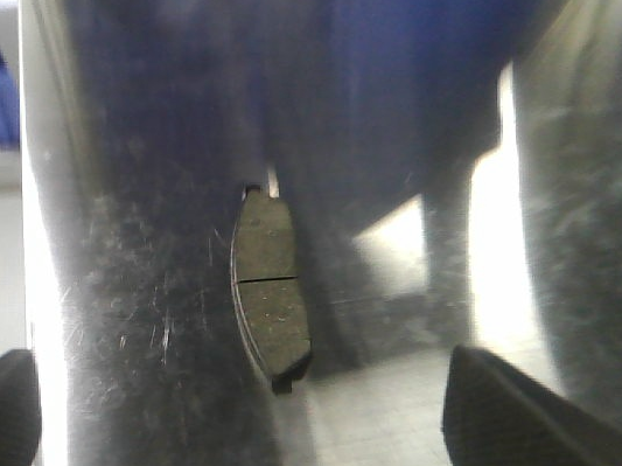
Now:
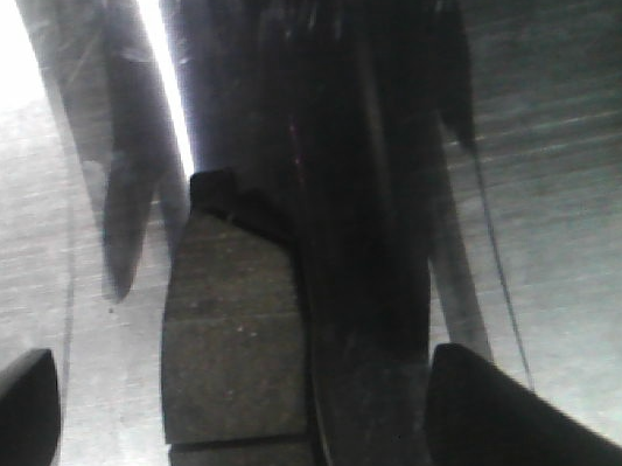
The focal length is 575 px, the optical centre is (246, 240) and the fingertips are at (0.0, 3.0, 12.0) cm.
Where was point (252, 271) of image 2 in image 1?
[274, 210]
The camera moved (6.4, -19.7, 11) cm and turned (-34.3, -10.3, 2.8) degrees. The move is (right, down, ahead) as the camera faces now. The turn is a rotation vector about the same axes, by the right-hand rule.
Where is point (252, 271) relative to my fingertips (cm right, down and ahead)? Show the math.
In image 1: (274, 210)
Lens distortion: small
Corrected for the turn = (274, 210) rotated by (34.3, 10.3, -2.8) degrees = (392, -212)
Parallax in y = -212 - 271 = -483 px
Pixels from centre = -212 - 240 = -452 px
Depth = (focal length × move down - pixels from centre × move ahead) / parallax = (575 × (-19.7) - (-452) × 11) / (-483) = (-11327.5 - (-4972)) / (-483) = -6355.5 / (-483) = 13.2 cm
Right of the camera = (x - centre x) × depth / focal length = (252 - 246) × 13.2 / 575 = 0.1 cm
Down from the camera = (y - centre y) × depth / focal length = (271 - 240) × 13.2 / 575 = 0.7 cm
Offset = (right, down, depth) - fingertips = (0.1, 0.7, 13.2) - (0.0, 3.0, 12.0) = (0.1, -2.3, 1.2) cm
Is that point where the fingertips would close? no
